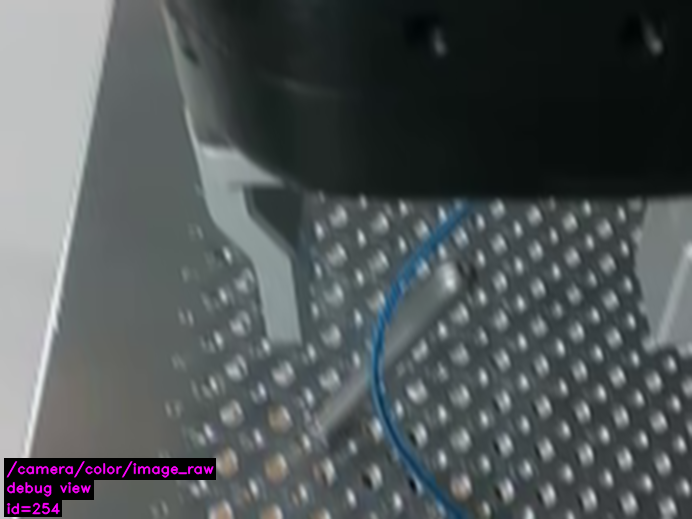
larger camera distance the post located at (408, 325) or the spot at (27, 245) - the spot at (27, 245)
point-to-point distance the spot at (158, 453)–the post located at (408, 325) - 14 cm
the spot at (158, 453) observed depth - 39 cm
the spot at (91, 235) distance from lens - 42 cm
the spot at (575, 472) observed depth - 43 cm
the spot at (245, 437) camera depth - 40 cm
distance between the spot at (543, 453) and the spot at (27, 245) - 24 cm
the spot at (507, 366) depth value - 44 cm
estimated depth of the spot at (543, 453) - 43 cm
